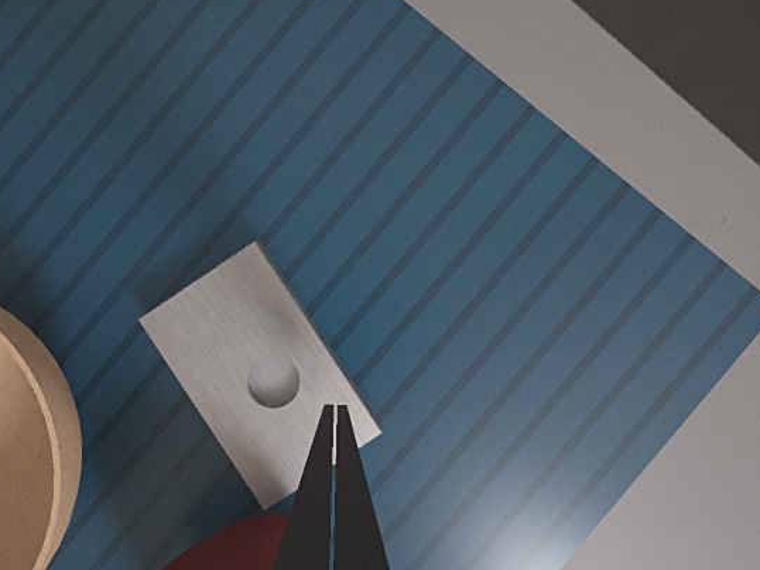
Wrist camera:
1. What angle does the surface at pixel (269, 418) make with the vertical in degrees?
approx. 90 deg
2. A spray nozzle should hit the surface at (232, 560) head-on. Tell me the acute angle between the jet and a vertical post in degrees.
approx. 90 deg
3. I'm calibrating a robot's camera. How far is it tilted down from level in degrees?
approx. 85 deg
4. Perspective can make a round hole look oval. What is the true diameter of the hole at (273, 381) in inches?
approx. 0.8 in
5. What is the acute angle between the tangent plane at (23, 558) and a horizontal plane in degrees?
approx. 53 deg
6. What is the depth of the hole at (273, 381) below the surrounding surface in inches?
approx. 0.2 in
